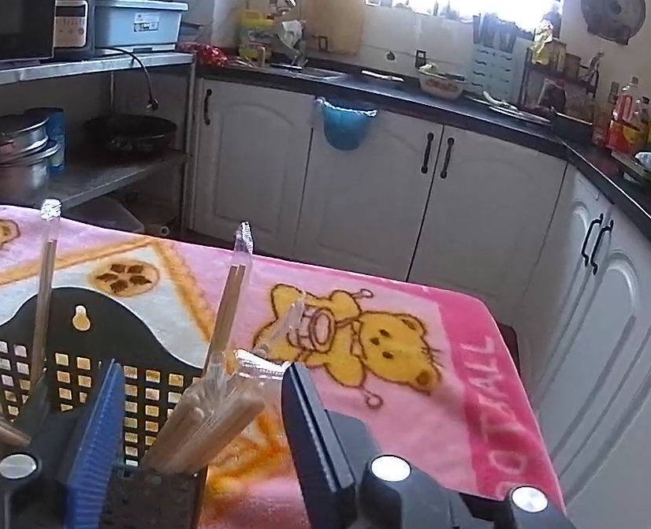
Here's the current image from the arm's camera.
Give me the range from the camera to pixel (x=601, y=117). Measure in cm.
155.7 cm.
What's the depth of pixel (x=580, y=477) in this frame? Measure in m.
0.710 m.
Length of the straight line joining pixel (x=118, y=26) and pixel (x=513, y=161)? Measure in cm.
121.8 cm.
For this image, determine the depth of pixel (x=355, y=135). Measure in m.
1.426 m.
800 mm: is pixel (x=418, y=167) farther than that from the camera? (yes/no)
Yes.
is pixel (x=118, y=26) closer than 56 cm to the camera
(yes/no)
No.
